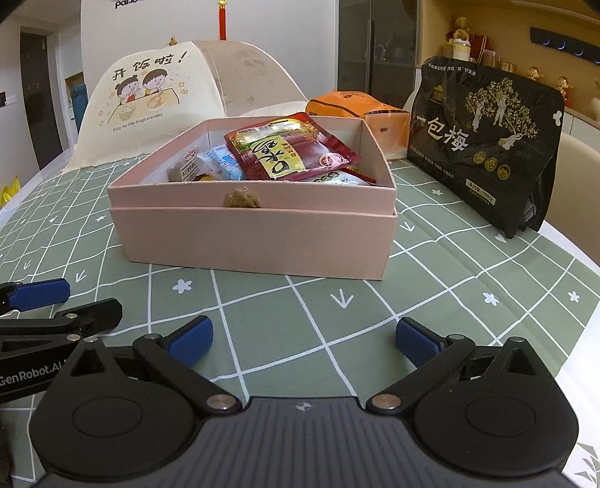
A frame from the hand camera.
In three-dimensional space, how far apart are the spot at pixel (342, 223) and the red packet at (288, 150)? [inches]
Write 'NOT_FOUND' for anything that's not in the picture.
4.1 in
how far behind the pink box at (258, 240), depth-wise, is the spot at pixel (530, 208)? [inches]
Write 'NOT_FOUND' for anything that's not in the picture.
1.6 in
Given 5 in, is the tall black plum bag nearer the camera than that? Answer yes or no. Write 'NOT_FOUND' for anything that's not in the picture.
No
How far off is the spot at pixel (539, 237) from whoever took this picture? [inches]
8.7 in
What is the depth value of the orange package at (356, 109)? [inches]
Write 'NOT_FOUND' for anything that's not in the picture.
13.3 in
